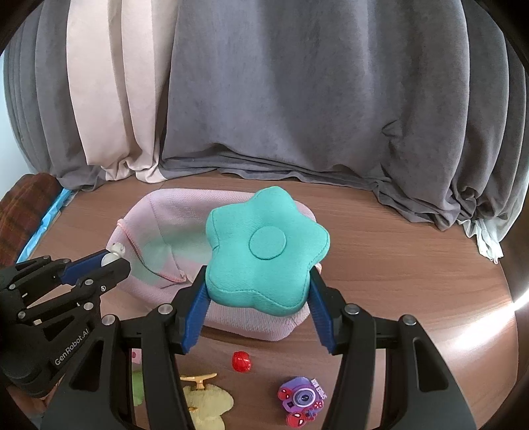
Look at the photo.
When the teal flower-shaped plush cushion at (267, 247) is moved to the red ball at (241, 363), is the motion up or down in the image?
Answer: down
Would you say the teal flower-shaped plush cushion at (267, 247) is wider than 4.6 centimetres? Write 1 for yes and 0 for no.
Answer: 1
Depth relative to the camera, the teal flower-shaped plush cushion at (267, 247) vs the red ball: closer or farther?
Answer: closer
